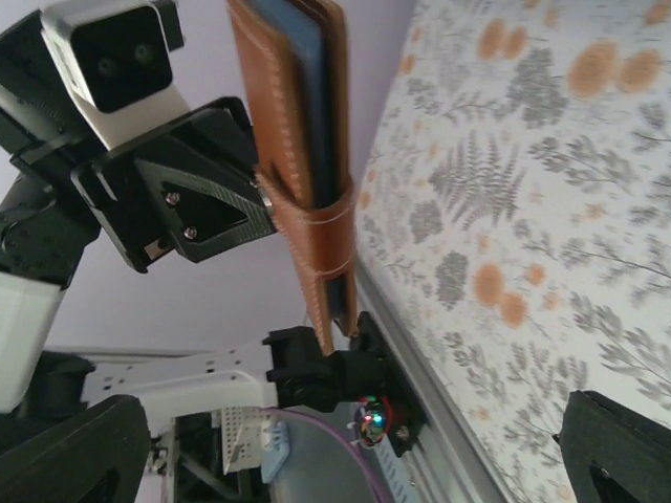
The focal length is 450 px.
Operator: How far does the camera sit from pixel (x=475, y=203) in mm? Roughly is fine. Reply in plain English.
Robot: About 449 millimeters from the camera.
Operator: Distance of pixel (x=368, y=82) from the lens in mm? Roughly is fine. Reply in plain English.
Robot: Depth: 682 millimeters.
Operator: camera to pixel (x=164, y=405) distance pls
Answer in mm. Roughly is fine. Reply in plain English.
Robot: Depth: 470 millimeters.
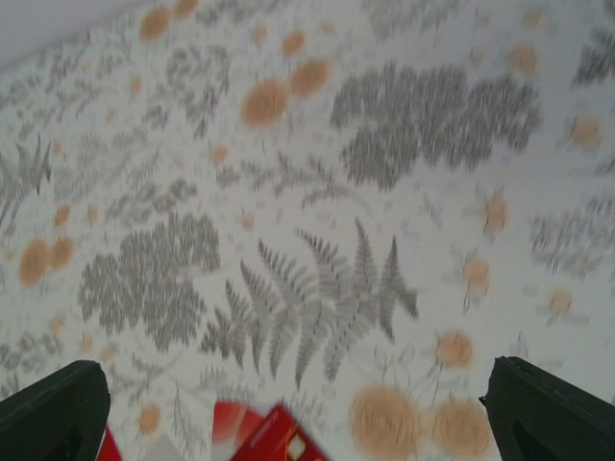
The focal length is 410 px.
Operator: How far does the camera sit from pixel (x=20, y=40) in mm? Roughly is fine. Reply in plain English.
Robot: About 471 millimeters from the camera.
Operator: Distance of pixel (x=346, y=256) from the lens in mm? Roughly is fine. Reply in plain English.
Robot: Depth: 263 millimeters.
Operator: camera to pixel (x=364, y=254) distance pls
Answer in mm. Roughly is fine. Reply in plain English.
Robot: Depth: 259 millimeters.
